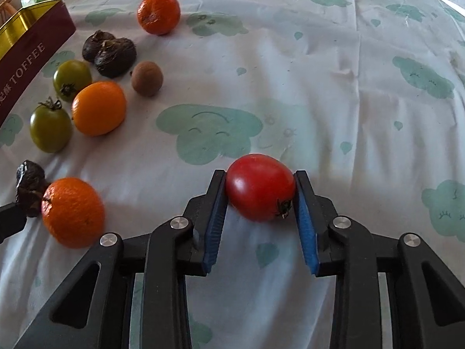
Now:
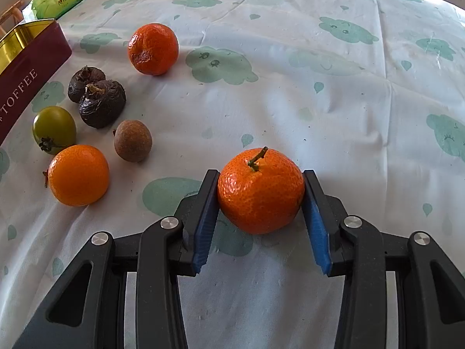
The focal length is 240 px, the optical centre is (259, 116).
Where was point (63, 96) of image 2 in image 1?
[75, 60]
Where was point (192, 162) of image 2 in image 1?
[198, 91]
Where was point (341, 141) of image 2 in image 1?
[319, 72]
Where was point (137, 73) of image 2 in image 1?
[144, 34]
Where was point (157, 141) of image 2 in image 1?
[167, 79]
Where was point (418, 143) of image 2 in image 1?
[386, 77]
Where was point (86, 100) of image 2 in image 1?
[103, 53]
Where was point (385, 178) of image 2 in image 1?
[357, 99]
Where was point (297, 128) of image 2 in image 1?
[282, 63]
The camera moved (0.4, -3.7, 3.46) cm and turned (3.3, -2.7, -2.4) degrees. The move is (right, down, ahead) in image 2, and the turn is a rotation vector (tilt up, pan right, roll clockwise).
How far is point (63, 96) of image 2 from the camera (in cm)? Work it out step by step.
In image 1: (75, 60)
Lens distortion: too large to triangulate
Estimated depth ~ 17.5 cm
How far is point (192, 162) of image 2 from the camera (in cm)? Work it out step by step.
In image 1: (198, 91)
Lens distortion: small
With the camera's turn undone = (198, 91) rotated by (-3.3, 2.7, 2.4) degrees = (211, 103)
Shift in y = 103 - 162 = -59 px
Pixels from centre = 103 - 116 = -13 px
Depth = (focal length * move down - pixels from centre * move ahead) / shift = (240 * (-3.7) - (-13) * 3.46) / (-59) = (-888 - (-44.98)) / (-59) = -843.02 / (-59) = 14.3 cm
